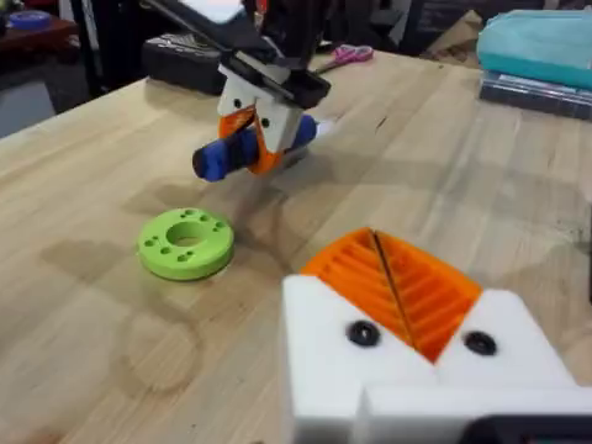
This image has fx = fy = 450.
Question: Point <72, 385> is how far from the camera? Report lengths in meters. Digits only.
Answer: 0.306

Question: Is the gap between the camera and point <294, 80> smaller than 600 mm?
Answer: Yes.

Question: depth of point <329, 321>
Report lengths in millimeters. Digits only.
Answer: 119

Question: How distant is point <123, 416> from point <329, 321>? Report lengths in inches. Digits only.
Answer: 9.3

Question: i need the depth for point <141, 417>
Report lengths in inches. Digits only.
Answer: 11.5

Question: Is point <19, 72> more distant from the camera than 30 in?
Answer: Yes.

